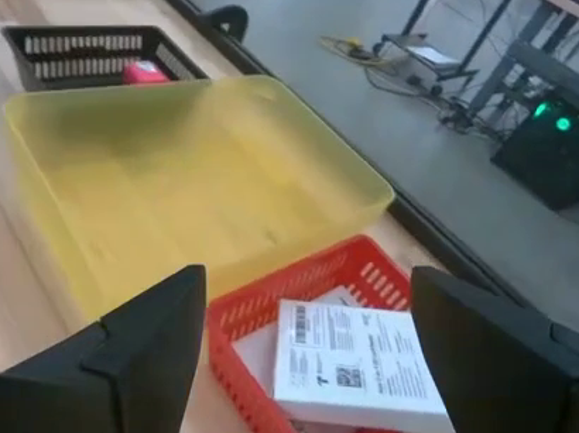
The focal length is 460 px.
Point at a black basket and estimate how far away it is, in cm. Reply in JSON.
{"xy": [69, 57], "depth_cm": 43.7}
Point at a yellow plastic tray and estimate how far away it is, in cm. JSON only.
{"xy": [182, 172], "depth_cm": 41.7}
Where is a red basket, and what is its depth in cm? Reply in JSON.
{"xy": [355, 265], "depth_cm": 35.0}
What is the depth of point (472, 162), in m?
2.599
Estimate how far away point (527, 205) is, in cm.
245.6
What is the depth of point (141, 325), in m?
0.073
